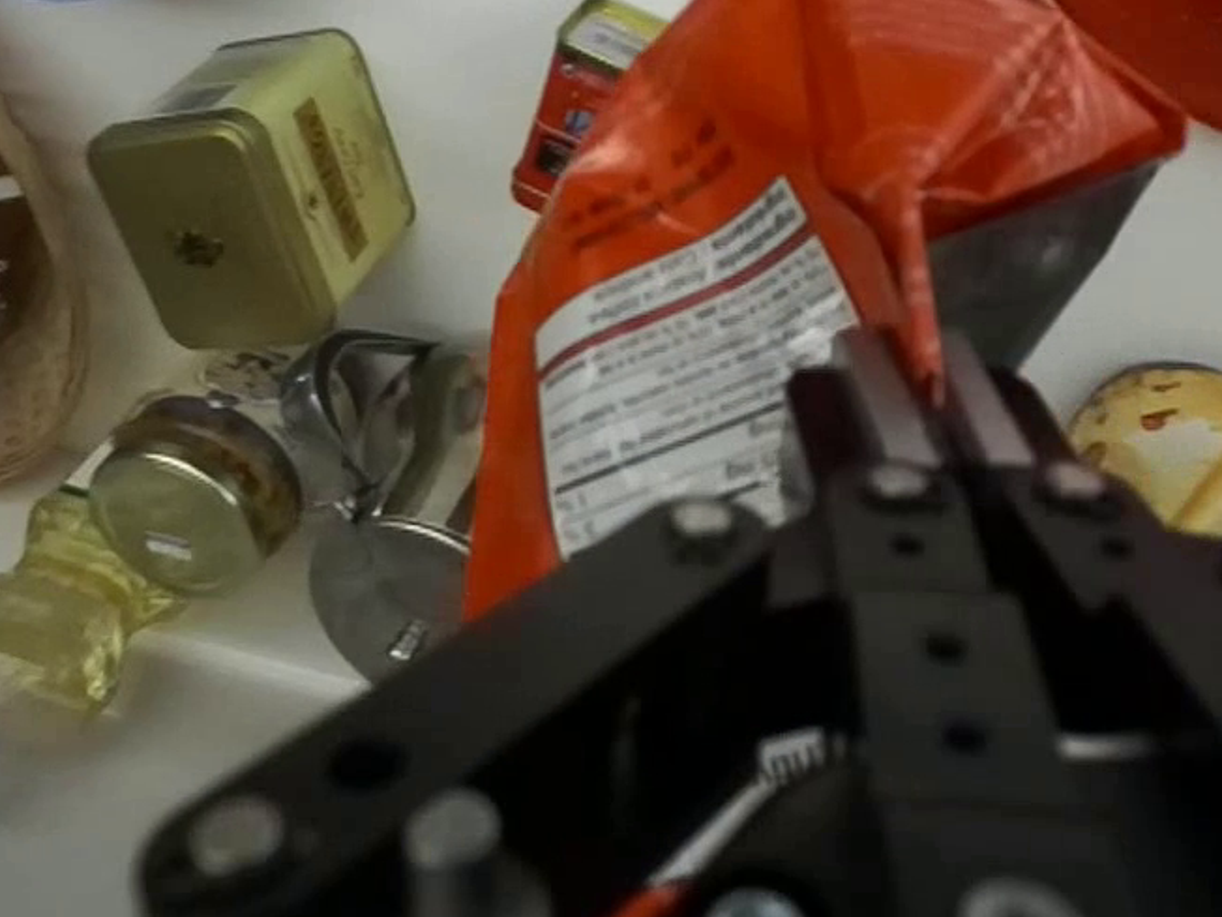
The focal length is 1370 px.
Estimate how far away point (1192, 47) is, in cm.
43.9
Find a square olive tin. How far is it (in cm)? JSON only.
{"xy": [253, 180], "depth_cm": 46.4}
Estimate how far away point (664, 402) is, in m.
0.177
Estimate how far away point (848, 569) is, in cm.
11.5
